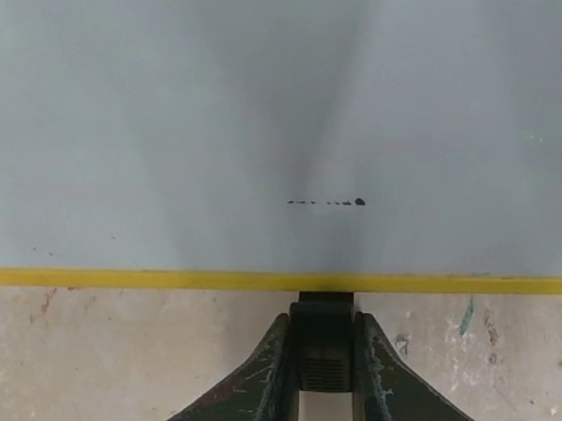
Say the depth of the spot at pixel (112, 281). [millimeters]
132 millimetres.
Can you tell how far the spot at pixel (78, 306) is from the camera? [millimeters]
156 millimetres.
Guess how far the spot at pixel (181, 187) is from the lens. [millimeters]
106 millimetres.
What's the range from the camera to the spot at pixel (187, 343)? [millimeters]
153 millimetres.
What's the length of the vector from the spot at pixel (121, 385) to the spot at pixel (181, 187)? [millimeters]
74 millimetres.
